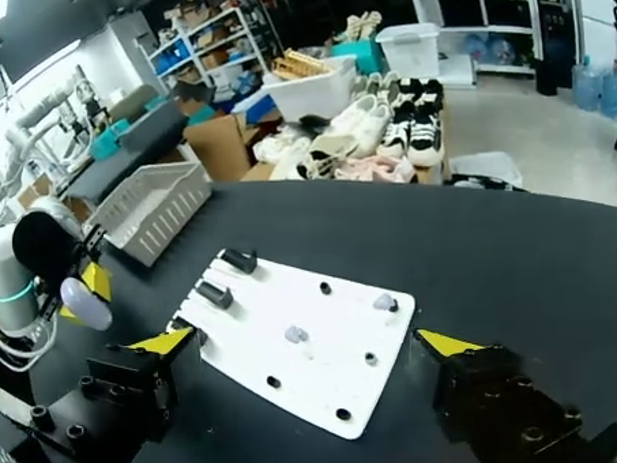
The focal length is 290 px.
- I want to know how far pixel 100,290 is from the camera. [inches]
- 7.9 in.
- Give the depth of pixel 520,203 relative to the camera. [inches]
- 12.3 in.
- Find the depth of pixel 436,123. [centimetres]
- 80.1 cm.
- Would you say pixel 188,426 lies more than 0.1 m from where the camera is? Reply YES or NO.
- YES.
